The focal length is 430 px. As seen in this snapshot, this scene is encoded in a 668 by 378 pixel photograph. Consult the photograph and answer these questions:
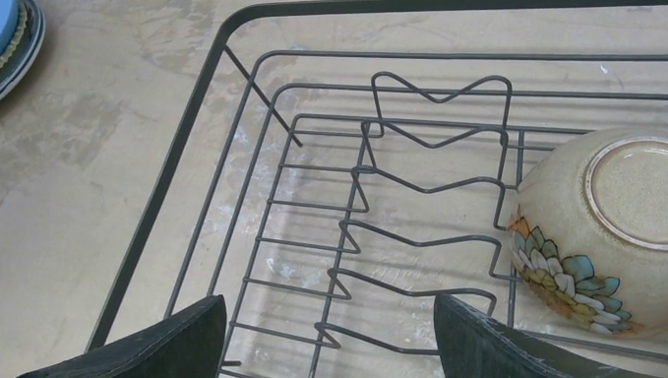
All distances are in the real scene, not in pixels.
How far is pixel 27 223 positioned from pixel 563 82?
1.585ft

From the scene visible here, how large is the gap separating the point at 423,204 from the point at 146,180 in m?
0.246

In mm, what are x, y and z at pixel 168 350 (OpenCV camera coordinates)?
(-37, 36, 93)

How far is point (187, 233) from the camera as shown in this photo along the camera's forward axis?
0.348 m

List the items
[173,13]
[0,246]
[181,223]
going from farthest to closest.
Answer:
[173,13] → [0,246] → [181,223]

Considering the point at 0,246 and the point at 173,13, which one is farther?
the point at 173,13

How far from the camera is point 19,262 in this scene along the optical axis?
14.90 inches

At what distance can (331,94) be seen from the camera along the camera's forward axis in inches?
14.78

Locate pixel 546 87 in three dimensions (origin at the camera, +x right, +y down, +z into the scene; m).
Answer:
(0.163, -0.078, 0.328)

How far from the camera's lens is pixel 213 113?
0.398 meters

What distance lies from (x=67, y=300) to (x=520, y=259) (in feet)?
1.141

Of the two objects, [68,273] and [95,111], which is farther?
[95,111]

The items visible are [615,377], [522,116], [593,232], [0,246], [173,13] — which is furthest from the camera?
[173,13]

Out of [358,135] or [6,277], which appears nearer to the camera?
[358,135]

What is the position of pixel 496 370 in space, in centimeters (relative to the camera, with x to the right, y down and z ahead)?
(3.5, 3.9, 9.0)

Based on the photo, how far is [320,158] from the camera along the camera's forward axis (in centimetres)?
34.8

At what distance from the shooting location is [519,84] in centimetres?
33.5

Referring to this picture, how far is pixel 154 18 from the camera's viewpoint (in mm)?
485

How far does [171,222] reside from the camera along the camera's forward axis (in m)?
0.356

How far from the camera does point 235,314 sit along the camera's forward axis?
0.300 metres

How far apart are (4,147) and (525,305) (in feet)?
1.711

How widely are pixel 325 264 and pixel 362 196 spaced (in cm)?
5.6

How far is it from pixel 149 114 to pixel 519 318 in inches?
14.54
